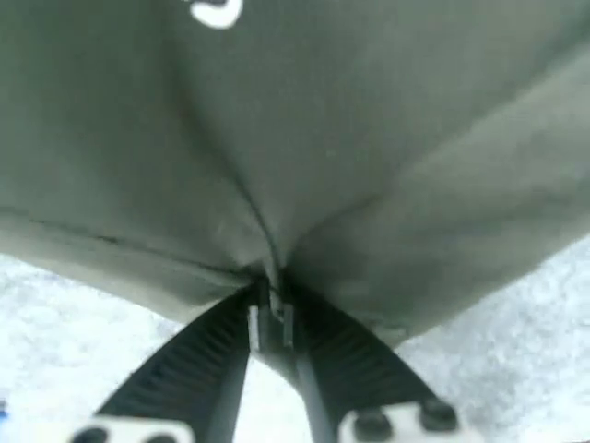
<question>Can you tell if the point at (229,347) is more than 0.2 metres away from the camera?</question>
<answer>No</answer>
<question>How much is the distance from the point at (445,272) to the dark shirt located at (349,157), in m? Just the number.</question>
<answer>0.054</answer>
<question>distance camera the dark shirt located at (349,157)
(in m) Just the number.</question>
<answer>0.109</answer>
